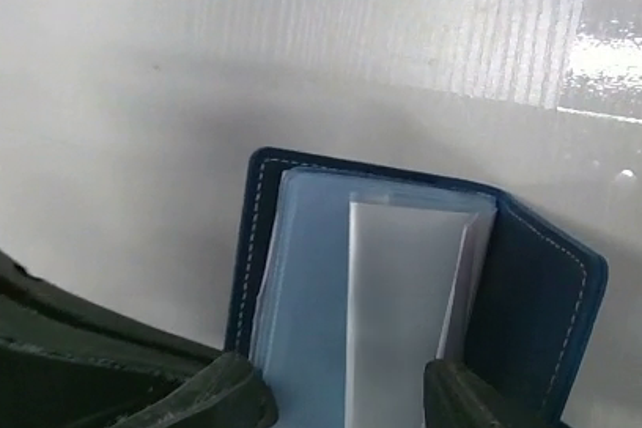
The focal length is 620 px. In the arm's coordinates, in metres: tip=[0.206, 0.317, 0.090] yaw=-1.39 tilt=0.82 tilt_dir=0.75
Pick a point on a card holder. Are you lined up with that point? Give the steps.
Card holder: at (537, 282)
Spot straight below the gripper: (395, 347)
Offset right in the picture ≈ 0.036 m
Offset up in the picture ≈ 0.021 m
Picture right, in the arm's axes = (cos(yaw), sin(yaw)) = (cos(-1.39), sin(-1.39)) = (0.180, -0.984)
Picture up, in the arm's axes = (-sin(yaw), cos(yaw)) = (0.984, 0.180)
Move = offset right × picture right + offset up × picture up = 0.036 × (0.180, -0.984) + 0.021 × (0.984, 0.180) = (0.027, -0.032) m
New position = tip + move = (0.206, 0.317) + (0.027, -0.032) = (0.233, 0.285) m
Distance to move = √(0.027² + (-0.032)²) = 0.042 m
Lined up (within 0.02 m)? 0.042 ≥ 0.02, so no
